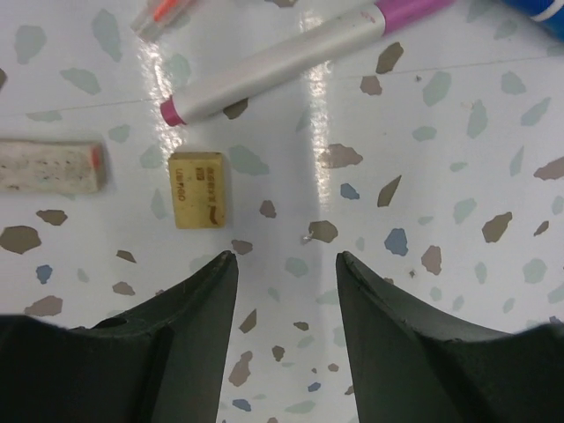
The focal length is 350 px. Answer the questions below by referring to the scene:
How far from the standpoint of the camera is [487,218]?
18.6 cm

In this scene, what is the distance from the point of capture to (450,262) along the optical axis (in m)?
0.197

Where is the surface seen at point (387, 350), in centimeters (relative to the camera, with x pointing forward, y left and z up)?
(7.6, -2.2, -2.9)

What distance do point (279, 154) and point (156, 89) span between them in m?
0.058

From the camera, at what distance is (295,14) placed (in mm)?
134

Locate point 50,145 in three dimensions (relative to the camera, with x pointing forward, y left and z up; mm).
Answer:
(135, 94, 28)

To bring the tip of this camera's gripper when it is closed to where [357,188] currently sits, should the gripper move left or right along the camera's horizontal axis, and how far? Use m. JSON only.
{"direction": "right", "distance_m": 0.035}

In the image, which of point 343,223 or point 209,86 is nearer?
point 209,86

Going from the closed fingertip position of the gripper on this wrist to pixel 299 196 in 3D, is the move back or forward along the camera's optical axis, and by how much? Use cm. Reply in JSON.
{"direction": "forward", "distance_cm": 1.9}

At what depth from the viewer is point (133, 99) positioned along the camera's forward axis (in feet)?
0.462

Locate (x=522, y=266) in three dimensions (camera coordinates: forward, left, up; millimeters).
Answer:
(205, -139, -30)

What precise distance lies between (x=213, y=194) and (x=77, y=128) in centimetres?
6.2

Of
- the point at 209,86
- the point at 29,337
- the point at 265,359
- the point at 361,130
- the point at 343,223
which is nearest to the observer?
the point at 29,337

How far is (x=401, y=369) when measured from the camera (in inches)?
2.61

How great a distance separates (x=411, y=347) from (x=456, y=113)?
0.133 metres

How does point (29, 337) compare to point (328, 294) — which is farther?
point (328, 294)

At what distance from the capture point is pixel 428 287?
204 millimetres

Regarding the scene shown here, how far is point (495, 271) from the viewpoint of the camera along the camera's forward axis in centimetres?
20.4

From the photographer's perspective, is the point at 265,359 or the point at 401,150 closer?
the point at 401,150

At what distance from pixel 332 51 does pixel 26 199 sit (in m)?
0.147

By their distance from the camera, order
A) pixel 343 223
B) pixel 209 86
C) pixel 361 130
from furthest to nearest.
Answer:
pixel 343 223 → pixel 361 130 → pixel 209 86

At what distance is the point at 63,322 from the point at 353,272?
16.3 centimetres

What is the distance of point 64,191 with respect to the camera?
0.143 m

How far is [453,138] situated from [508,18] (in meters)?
0.052

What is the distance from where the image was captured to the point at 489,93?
156mm

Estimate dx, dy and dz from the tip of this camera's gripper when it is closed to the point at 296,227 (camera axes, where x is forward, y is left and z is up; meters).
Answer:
(0.026, -0.005, 0.012)

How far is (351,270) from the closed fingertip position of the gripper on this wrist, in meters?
0.038
